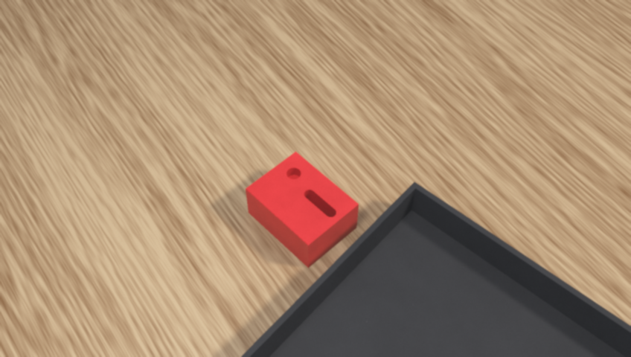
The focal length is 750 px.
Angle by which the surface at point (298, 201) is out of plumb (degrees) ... 90 degrees
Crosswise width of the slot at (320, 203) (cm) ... 1.0 cm
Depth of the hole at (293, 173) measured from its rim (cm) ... 1.1 cm
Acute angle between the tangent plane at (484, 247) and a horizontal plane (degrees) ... 90 degrees
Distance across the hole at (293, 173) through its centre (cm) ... 1.3 cm
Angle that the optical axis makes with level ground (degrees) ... 54 degrees
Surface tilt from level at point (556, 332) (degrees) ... 0 degrees
